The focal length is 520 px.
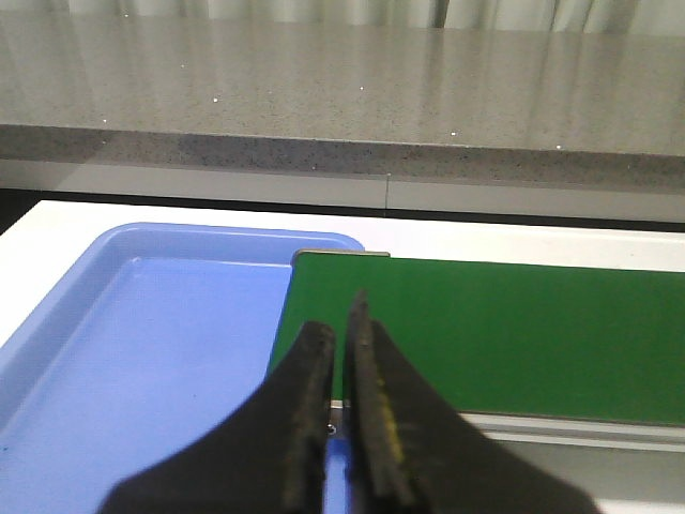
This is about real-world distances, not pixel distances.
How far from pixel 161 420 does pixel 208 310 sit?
0.12 meters

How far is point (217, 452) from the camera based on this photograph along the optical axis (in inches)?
2.56

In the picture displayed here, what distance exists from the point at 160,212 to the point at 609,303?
1.567ft

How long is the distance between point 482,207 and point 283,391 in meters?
0.56

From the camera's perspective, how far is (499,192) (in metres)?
0.59

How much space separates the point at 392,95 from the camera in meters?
0.70

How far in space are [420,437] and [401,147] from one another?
1.705 feet

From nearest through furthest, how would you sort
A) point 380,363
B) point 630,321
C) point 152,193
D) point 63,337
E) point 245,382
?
point 380,363, point 630,321, point 245,382, point 63,337, point 152,193

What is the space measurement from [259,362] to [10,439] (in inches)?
6.82

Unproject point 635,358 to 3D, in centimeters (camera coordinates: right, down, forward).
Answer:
(18.7, 8.0, 33.8)

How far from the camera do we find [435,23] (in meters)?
1.04

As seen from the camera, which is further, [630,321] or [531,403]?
[630,321]

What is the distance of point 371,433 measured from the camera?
0.07 meters

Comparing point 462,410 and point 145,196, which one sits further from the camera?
point 145,196

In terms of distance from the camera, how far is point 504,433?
30.6 centimetres

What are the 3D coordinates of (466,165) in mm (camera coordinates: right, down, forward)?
(135, -75, 578)

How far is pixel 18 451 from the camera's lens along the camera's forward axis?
34.7 centimetres

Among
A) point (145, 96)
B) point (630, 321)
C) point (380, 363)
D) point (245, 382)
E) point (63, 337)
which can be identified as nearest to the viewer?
point (380, 363)

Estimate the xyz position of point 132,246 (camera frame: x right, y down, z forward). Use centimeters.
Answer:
(-21.3, 1.4, 53.1)

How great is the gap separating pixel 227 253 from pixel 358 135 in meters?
0.19

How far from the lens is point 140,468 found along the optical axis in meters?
0.35

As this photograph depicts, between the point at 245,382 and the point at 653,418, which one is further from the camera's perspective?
the point at 245,382

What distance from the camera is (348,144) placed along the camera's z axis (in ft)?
1.89
